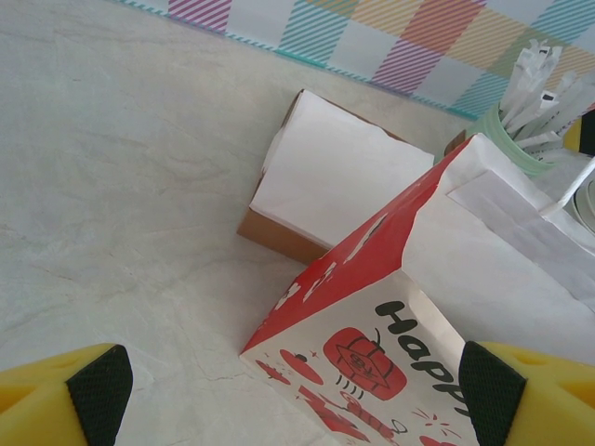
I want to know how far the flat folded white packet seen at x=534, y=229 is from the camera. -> about 21.7 cm
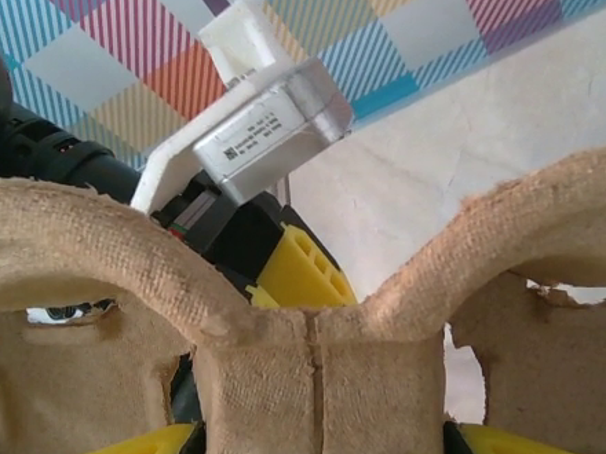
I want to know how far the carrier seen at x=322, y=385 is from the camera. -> about 6.9 cm
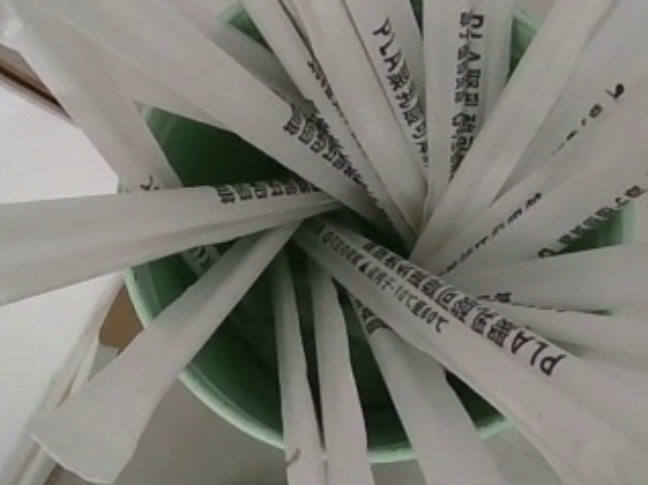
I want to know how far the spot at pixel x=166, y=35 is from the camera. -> about 12.6 cm
